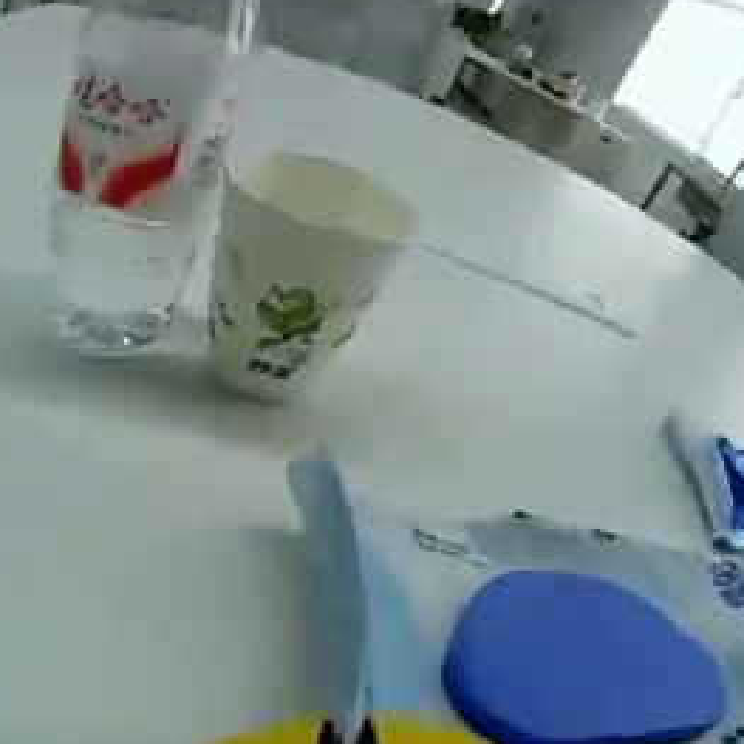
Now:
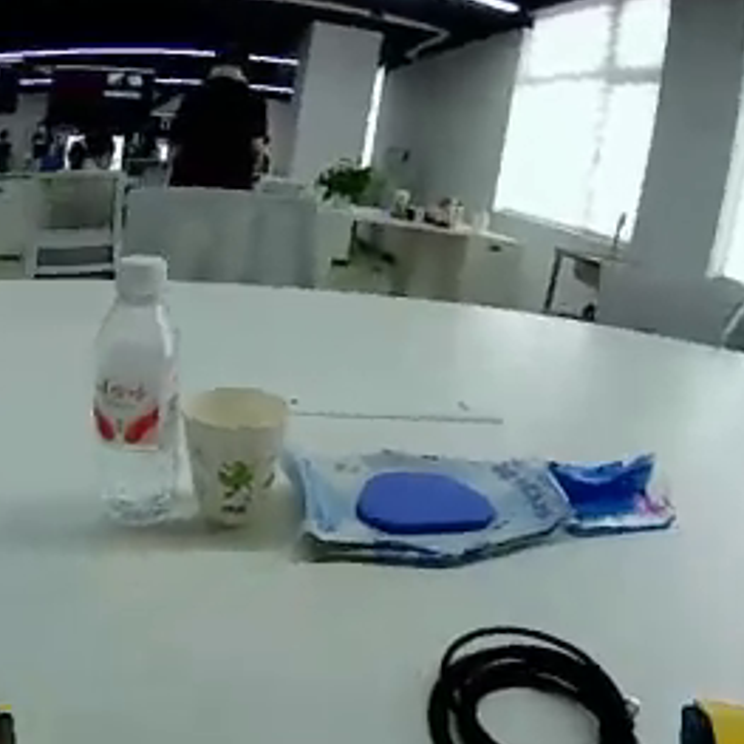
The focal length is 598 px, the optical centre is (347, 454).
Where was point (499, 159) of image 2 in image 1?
[633, 56]
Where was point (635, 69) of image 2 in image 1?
out of view
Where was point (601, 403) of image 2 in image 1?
[730, 354]
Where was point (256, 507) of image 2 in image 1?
[308, 377]
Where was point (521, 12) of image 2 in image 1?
out of view
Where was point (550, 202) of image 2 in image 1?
[672, 116]
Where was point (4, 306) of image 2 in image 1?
[46, 27]
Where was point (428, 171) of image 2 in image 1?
[556, 41]
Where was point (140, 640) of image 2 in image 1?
[30, 612]
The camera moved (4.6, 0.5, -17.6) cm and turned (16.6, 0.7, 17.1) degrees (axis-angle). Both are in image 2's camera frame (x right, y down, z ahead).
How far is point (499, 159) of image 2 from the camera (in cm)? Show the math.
In image 1: (633, 56)
Lens distortion: too large to triangulate
Depth ≈ 432.7 cm
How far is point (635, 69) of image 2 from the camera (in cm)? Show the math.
In image 1: out of view, so can't triangulate
Depth ≈ 281.2 cm
